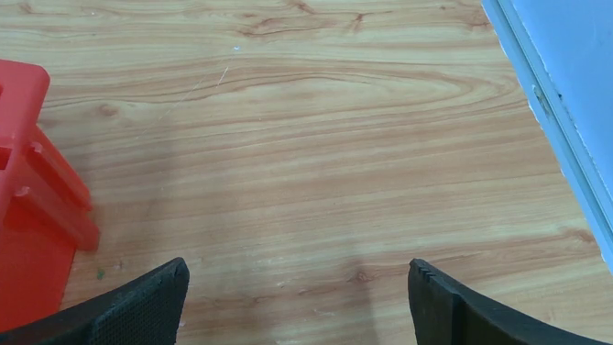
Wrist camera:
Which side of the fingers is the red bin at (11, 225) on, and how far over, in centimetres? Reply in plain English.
8.8 centimeters left.
